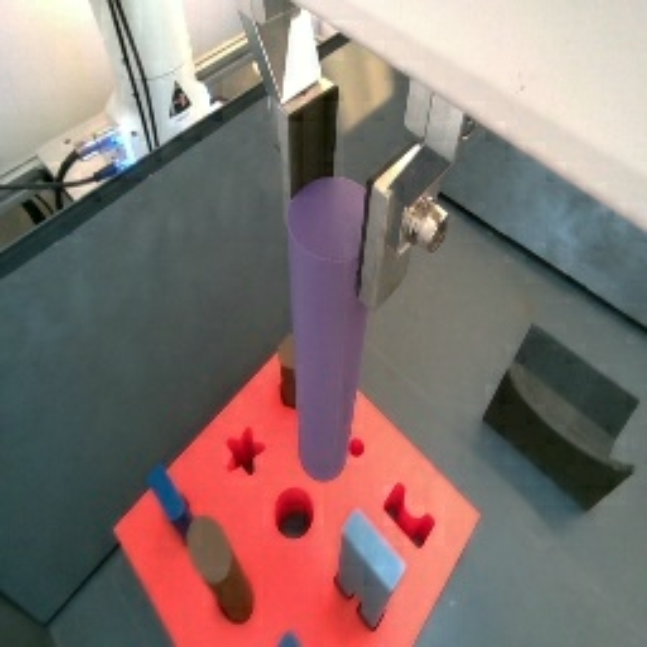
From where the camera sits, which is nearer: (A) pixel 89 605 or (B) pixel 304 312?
(B) pixel 304 312

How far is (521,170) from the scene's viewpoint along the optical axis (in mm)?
571

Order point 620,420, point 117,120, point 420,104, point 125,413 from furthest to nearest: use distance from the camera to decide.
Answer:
1. point 117,120
2. point 620,420
3. point 125,413
4. point 420,104

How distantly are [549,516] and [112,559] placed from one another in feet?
1.43

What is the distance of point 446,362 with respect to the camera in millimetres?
487

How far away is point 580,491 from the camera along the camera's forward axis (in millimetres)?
392

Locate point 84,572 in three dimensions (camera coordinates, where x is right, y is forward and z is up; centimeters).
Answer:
(-21.7, 36.7, -17.3)

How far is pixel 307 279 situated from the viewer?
0.14 m

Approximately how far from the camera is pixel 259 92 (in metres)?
0.47

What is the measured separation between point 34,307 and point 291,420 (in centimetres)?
24.5

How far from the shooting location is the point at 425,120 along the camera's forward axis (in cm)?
11.3

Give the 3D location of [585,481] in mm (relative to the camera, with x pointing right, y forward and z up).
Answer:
(262, 381, -113)

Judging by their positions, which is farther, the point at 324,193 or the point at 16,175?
the point at 16,175

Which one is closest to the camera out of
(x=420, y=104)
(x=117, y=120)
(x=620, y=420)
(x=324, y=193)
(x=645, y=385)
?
(x=420, y=104)

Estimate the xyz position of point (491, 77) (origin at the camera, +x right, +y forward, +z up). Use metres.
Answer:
(0.031, 0.069, 0.033)

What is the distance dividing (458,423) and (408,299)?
145mm

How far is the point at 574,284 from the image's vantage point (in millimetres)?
545

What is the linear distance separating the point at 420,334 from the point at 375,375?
77mm

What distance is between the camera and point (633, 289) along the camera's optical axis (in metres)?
0.50

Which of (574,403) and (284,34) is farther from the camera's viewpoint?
(574,403)

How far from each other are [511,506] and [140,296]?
0.41 metres

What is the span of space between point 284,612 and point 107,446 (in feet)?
0.67

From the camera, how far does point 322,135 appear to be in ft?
0.47
